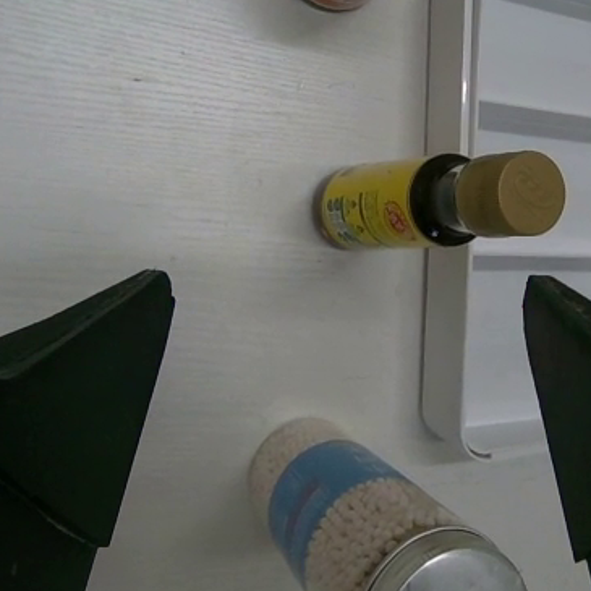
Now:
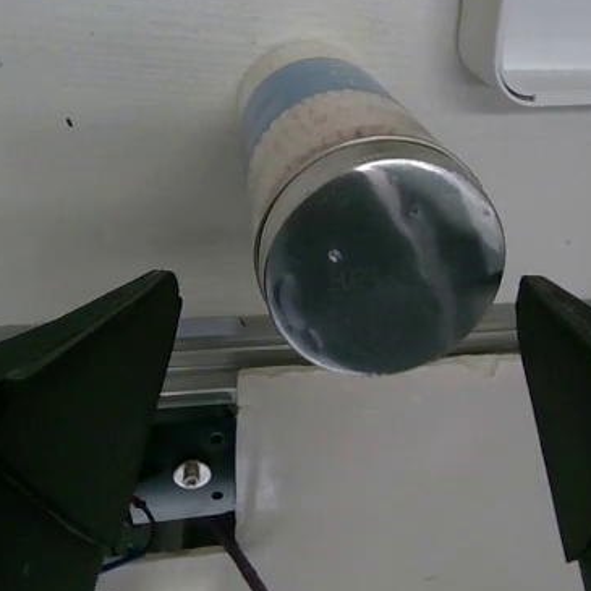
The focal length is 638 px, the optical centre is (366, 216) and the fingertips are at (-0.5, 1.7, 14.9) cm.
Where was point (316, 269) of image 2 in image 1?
out of view
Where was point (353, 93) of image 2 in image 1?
[386, 481]
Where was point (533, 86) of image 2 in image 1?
[487, 444]
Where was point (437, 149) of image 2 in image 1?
[473, 532]
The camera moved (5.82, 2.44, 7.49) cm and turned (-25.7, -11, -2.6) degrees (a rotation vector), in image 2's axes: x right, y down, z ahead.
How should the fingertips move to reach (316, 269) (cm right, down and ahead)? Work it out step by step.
In image 1: out of view, so can't triangulate
Depth by eye ≈ 14.1 cm
Right of the camera = (x - centre x) · depth / focal length = (316 - 366) · 14.1 / 638 = -1.1 cm
Down from the camera = (y - centre y) · depth / focal length = (269 - 216) · 14.1 / 638 = 1.2 cm
From the fingertips = (right, down, depth) - fingertips = (-1.1, 1.2, 14.1) - (-0.5, 1.7, 14.9) = (-0.6, -0.5, -0.8) cm
If I closed now, would that point be between the fingertips? yes
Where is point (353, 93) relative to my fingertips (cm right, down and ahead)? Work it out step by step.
In image 1: (386, 481)
Lens distortion: small
With the camera's turn undone = (386, 481) rotated by (25.7, 11, 2.6) degrees = (501, 186)
Parallax in x = 501 - 353 = 148 px
Pixels from centre = 501 - 366 = 135 px
Depth = (focal length · move right - pixels from centre · move ahead) / parallax = (638 · 5.82 - 135 · 7.49) / 148 = (3713.16 - 1011.15) / 148 = 2702.01 / 148 = 18.3 cm
Right of the camera = (x - centre x) · depth / focal length = (353 - 366) · 18.3 / 638 = -0.4 cm
Down from the camera = (y - centre y) · depth / focal length = (93 - 216) · 18.3 / 638 = -3.5 cm
From the fingertips = (right, down, depth) - fingertips = (-0.4, -3.5, 18.3) - (-0.5, 1.7, 14.9) = (0.1, -5.2, 3.4) cm
If I closed now, would that point be between the fingertips? no
